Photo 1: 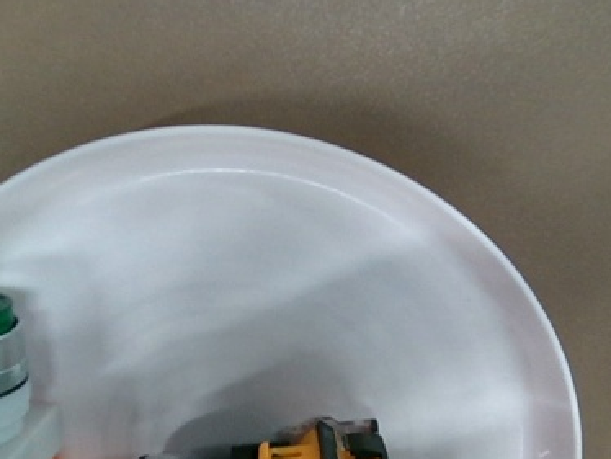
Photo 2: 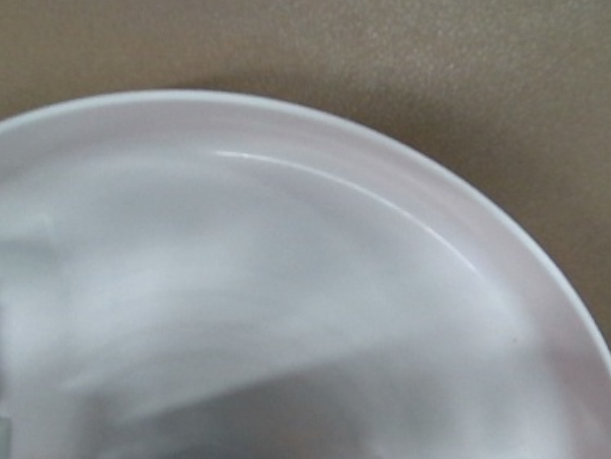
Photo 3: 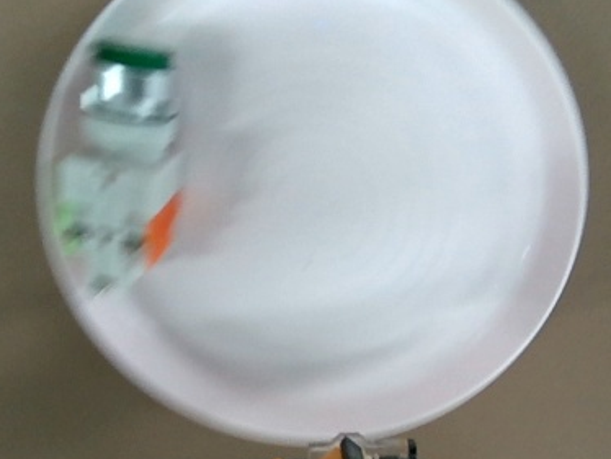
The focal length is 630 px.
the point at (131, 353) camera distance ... 0.246 metres
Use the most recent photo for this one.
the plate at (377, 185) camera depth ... 0.232 metres
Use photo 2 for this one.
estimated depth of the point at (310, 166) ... 0.129 metres
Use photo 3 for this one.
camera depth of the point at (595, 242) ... 0.237 metres
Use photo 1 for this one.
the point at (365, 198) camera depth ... 0.157 metres
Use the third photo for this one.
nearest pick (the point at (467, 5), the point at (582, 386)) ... the point at (467, 5)
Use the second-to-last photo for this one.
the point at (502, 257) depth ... 0.127 metres
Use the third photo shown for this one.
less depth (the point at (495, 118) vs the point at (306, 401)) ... the point at (495, 118)
